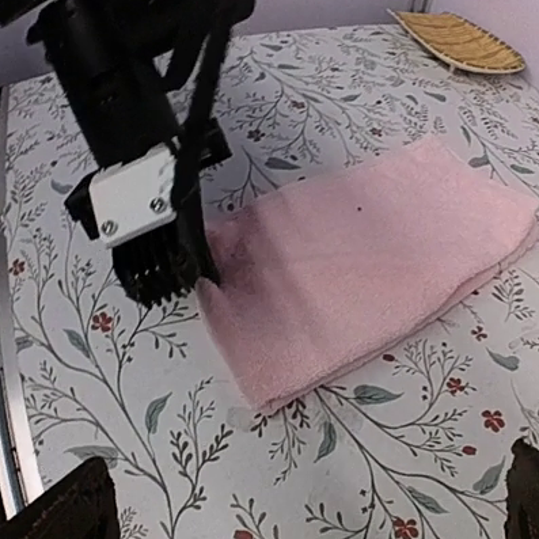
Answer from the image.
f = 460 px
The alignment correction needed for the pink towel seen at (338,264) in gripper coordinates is 2.4 centimetres to the right and 7.3 centimetres down.
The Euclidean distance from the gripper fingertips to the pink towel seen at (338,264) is 26.1 centimetres.
